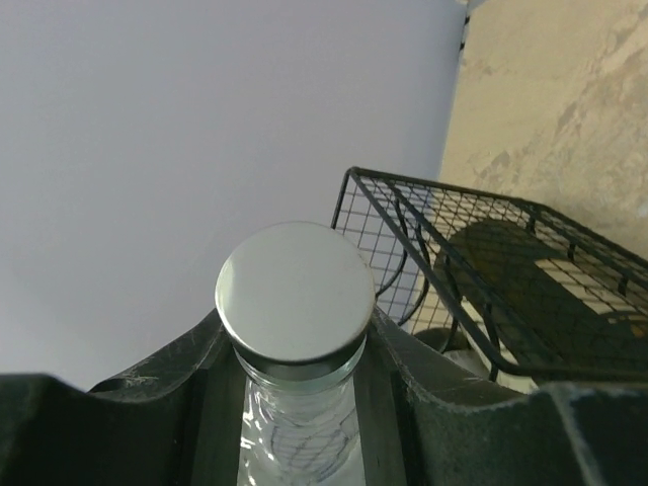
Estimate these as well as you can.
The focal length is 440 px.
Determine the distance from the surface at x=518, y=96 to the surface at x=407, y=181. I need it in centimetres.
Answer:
15.7
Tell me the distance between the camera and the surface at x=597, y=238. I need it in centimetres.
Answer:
27.1
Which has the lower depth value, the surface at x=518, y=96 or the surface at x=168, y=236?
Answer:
surface at x=518, y=96
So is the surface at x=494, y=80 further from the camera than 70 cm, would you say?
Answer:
Nope
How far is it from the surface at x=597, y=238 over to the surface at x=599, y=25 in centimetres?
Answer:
14.9
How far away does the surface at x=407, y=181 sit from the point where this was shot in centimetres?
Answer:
29.7
